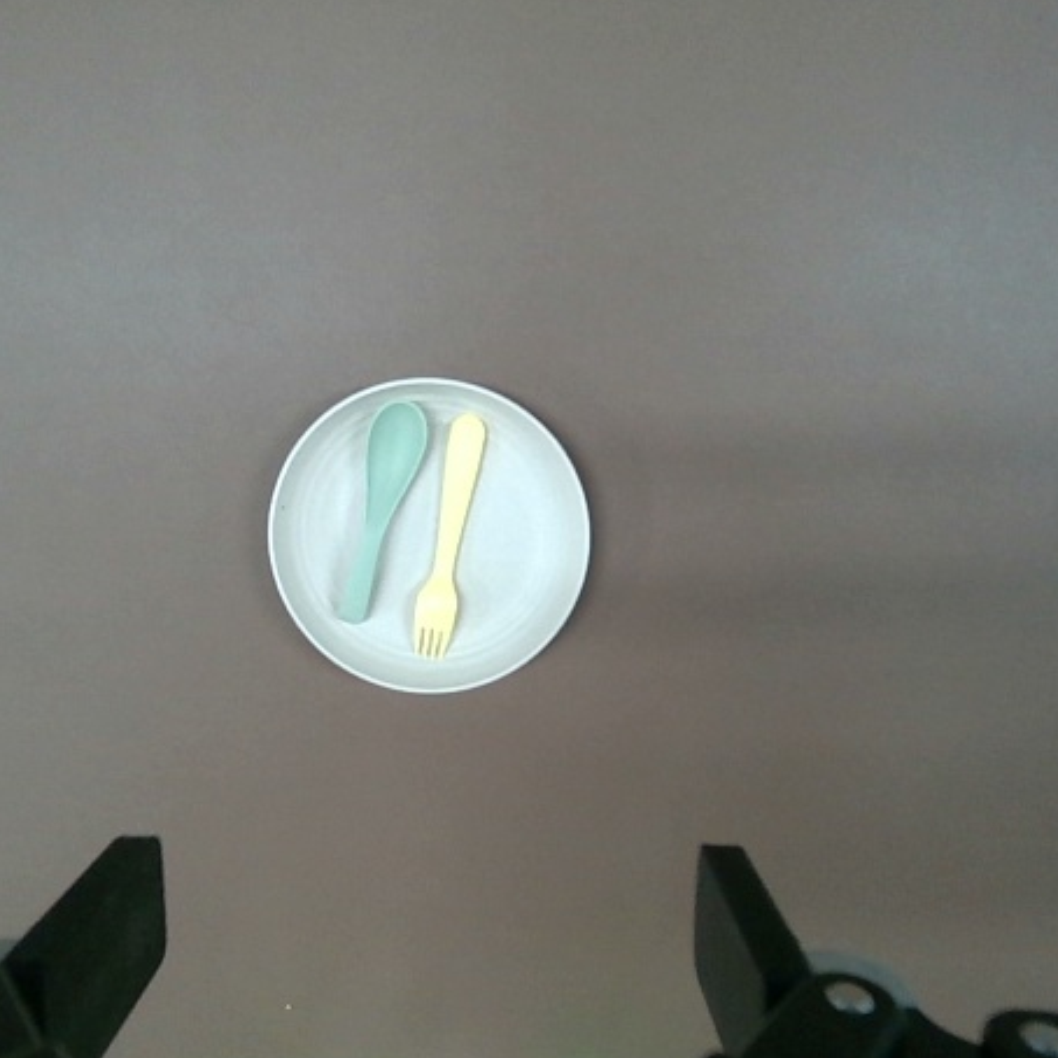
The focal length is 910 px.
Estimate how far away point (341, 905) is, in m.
0.636
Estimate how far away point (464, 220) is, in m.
0.544
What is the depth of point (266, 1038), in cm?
65.7
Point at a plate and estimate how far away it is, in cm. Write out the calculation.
Location: (525, 544)
Opposite edges: (269, 535), (588, 535)
Size in pixels = 588 - 269 = 319 px
True size ≈ 20.0 cm
Depth = focal length * true size / size in pixels = 910 * 20.0 / 319 = 57.1 cm
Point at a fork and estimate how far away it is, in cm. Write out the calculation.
Location: (464, 443)
Opposite edges: (428, 655), (469, 414)
Size in pixels = sqrt((469 - 428)^2 + (655 - 414)^2) = 244 px
True size ≈ 15.8 cm
Depth = focal length * true size / size in pixels = 910 * 15.8 / 244 = 58.9 cm
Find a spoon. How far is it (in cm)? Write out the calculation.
Location: (397, 436)
Opposite edges: (369, 603), (404, 404)
Size in pixels = sqrt((404 - 369)^2 + (603 - 404)^2) = 202 px
True size ≈ 13.2 cm
Depth = focal length * true size / size in pixels = 910 * 13.2 / 202 = 59.5 cm
